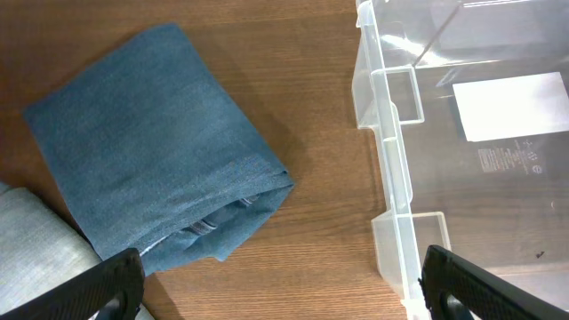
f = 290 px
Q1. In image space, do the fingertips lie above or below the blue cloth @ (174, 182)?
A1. below

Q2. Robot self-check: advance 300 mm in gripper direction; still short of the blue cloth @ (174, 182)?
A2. no

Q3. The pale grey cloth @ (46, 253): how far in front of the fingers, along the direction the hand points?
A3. 0.142 m

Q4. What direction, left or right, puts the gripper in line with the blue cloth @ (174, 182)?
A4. left

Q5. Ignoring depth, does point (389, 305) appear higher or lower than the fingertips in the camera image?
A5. lower

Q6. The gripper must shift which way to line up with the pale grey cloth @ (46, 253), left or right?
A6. left

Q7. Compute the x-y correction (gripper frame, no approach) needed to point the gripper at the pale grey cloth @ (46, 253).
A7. left 0.236 m, down 0.135 m

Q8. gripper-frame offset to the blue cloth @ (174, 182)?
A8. left 0.103 m, down 0.065 m, forward 0.162 m

